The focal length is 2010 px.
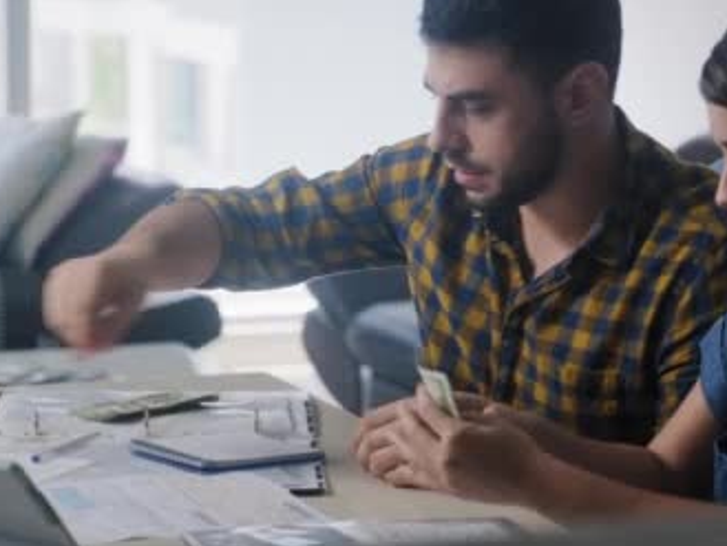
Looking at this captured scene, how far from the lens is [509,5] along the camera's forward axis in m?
2.37

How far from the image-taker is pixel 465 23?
2375mm

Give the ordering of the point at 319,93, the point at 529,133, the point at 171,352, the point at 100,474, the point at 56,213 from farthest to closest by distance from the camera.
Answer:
the point at 319,93 > the point at 56,213 > the point at 171,352 > the point at 529,133 > the point at 100,474

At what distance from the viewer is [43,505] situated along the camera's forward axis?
189cm

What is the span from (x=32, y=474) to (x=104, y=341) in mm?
317

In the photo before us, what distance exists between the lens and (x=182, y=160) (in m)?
6.42

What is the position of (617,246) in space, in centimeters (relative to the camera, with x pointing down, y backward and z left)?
(-3, -230, -29)

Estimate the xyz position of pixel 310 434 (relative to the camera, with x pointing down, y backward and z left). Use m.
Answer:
(0.18, -2.19, 0.06)

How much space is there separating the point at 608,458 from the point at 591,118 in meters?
0.50

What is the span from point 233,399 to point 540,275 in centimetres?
39

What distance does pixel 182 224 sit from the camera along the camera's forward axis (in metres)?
2.58

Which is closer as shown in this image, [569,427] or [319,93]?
[569,427]

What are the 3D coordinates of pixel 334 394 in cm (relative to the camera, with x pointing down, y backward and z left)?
(29, -477, 7)

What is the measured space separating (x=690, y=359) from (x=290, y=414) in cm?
46

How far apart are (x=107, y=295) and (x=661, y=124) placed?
3366 mm

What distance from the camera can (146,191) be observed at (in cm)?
501

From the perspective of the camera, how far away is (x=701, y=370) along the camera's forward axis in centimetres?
213

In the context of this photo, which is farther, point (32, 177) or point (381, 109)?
point (381, 109)

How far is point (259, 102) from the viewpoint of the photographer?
619 cm

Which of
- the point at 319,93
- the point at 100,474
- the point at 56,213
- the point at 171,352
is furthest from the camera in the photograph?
the point at 319,93

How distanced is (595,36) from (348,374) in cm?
229

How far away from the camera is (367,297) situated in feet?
15.0

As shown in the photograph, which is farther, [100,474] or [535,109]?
[535,109]
